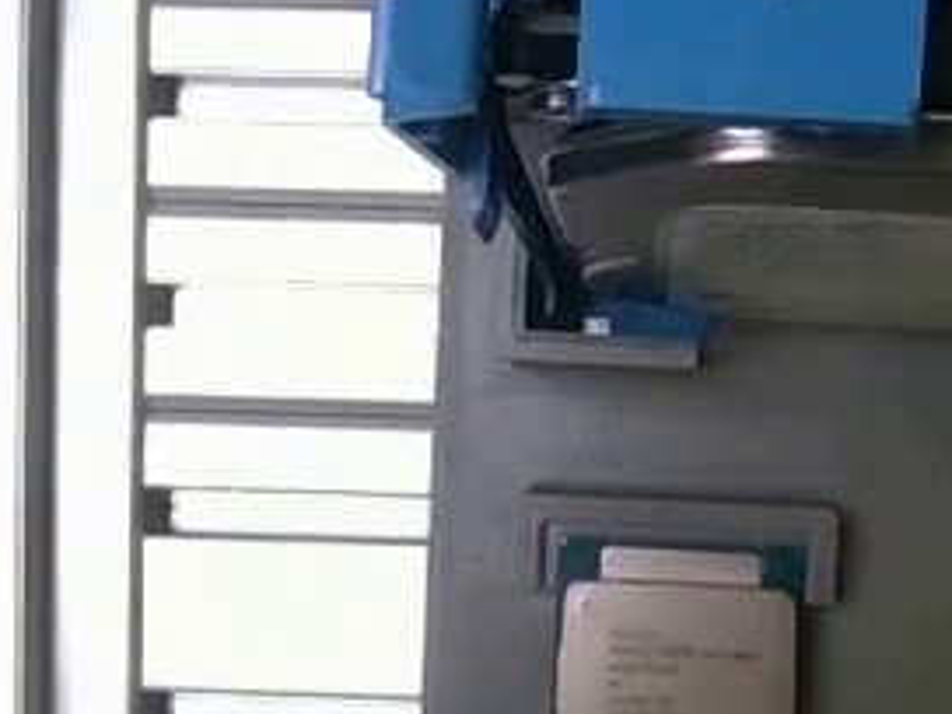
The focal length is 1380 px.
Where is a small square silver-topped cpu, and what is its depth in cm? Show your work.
Pixel: (673, 680)
Endpoints: (558, 693), (792, 693)
Size in pixels = 792 - 558 = 234 px
Actual size ~ 4.2 cm
Depth = focal length * actual size / size in pixels = 1380 * 4.2 / 234 = 24.8 cm
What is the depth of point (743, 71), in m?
0.10
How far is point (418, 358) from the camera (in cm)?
26.5
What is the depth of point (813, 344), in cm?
25.6
